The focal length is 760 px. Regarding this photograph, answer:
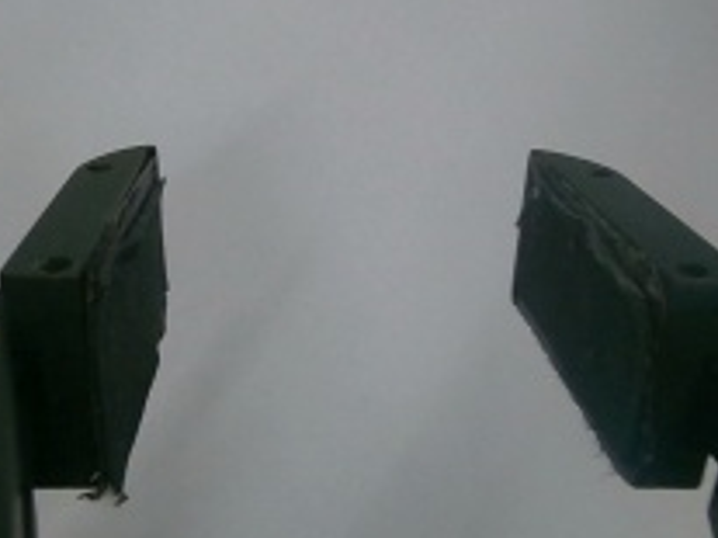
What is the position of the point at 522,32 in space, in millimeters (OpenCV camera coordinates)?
(45, -67, 213)

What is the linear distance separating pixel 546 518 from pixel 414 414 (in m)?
0.038

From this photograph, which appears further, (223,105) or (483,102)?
(483,102)

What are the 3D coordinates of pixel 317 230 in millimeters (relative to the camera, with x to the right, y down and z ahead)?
(-10, -9, 180)

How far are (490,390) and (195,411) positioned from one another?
0.069 meters

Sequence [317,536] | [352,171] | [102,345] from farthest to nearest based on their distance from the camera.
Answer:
1. [352,171]
2. [317,536]
3. [102,345]

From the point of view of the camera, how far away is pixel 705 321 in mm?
67

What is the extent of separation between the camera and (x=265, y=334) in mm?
170

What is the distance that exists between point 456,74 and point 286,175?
0.057 m

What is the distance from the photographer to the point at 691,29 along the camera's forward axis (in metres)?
0.231

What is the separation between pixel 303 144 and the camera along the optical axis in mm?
185

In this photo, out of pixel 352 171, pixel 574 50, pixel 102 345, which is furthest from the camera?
pixel 574 50

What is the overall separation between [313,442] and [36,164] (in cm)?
8.8

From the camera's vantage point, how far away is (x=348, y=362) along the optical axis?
173 mm

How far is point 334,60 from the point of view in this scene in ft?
0.634

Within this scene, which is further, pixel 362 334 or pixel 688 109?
pixel 688 109

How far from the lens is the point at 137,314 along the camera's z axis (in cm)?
9.6

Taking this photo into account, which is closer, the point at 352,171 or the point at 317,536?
the point at 317,536

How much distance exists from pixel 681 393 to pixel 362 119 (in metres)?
0.134

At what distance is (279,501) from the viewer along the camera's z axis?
0.161 metres

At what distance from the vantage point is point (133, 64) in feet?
0.581

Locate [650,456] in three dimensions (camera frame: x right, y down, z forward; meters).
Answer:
(0.026, 0.017, 0.072)

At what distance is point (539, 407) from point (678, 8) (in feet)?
0.436
